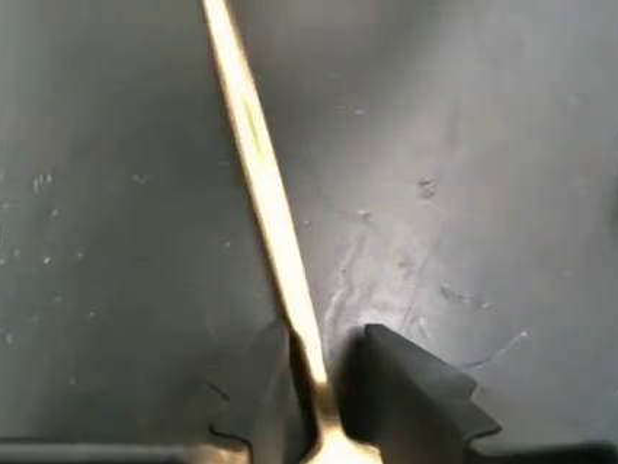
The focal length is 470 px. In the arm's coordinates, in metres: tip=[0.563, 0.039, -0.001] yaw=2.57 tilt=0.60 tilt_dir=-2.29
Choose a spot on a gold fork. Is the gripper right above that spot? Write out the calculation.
Gold fork: at (275, 218)
Where the gripper would land: (328, 343)
Error right in the picture ≈ -0.013 m
Error up in the picture ≈ 0.025 m
Picture right, in the arm's axes = (cos(yaw), sin(yaw)) = (cos(2.57), sin(2.57)) = (-0.841, 0.541)
Picture up, in the arm's axes = (-sin(yaw), cos(yaw)) = (-0.541, -0.841)
Move = error right × picture right + error up × picture up = -0.013 × (-0.841, 0.541) + 0.025 × (-0.541, -0.841) = (-0.003, -0.028) m
New position = tip + move = (0.563, 0.039) + (-0.003, -0.028) = (0.560, 0.011) m
Length of the move = √((-0.003)² + (-0.028)²) = 0.028 m
Lined up (within 0.02 m)? 0.028 ≥ 0.02, so no
